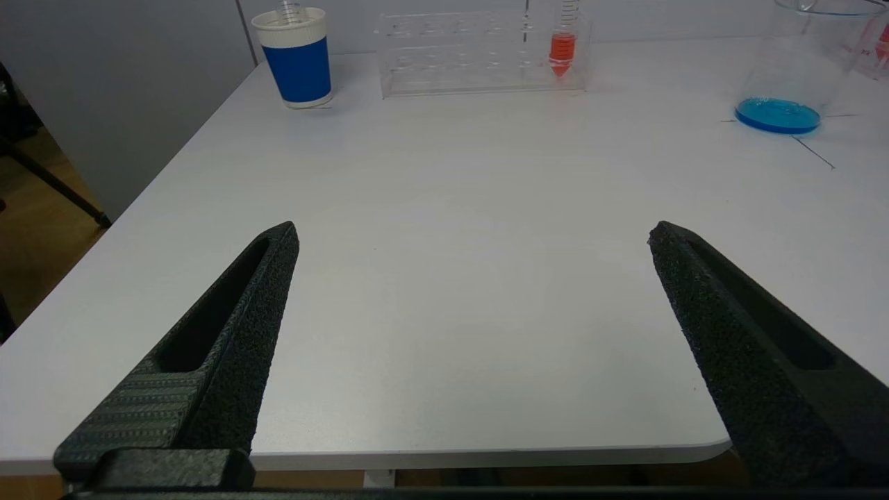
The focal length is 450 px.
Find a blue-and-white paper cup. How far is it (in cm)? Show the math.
Position in the image: (298, 55)
Opposite edges: (268, 61), (328, 55)
Span in the image = √((328 - 268)² + (61 - 55)²) = 60 px
Real span ≈ 6.6 cm
Distance = focal length · real span / span in the image = 450 · 6.6 / 60 = 49.5 cm
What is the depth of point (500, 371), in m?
0.24
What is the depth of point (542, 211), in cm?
35.2
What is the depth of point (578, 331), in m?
0.26
